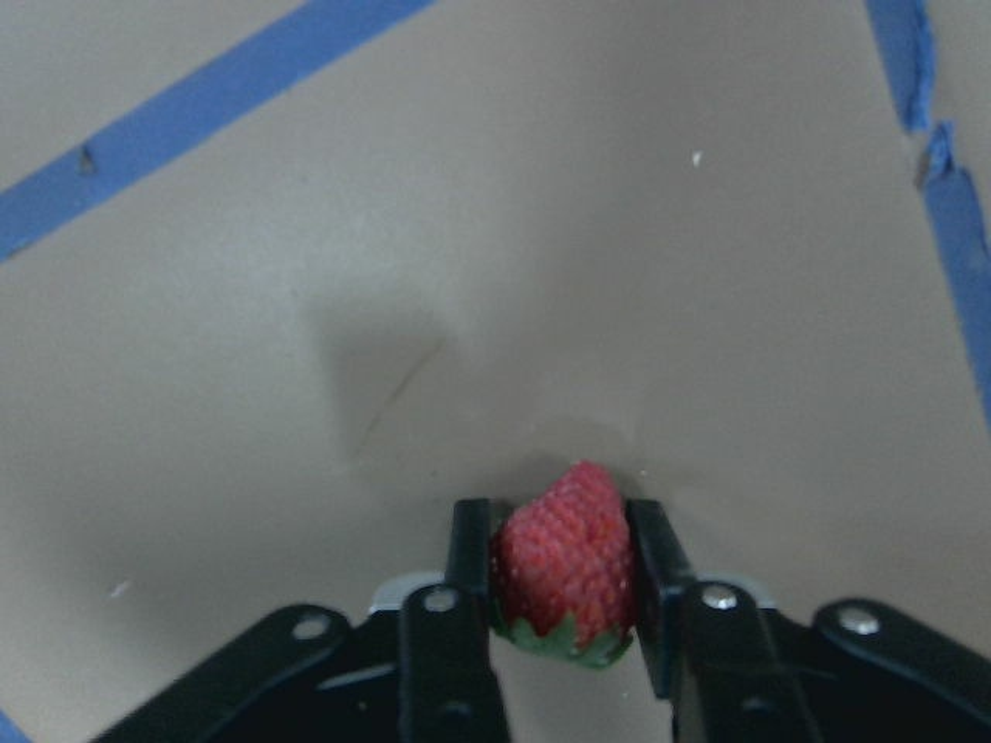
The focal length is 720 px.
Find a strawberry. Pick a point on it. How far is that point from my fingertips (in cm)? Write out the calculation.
Where the fingertips would meet: pixel (560, 544), depth ≈ 15.9 cm
Strawberry: pixel (562, 553), depth ≈ 13.3 cm
Forward = object depth − fingertip depth = 13.3 − 15.9 = -2.6 cm
Right of the fingertips ≈ -0.1 cm
Down from the fingertips ≈ -0.5 cm
Total distance = √(forward² + right² + down²) = √((-2.6)² + (-0.1)² + (-0.5)²) = 2.6 cm
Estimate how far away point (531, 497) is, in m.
0.154
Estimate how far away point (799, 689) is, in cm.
8.3
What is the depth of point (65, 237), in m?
0.131
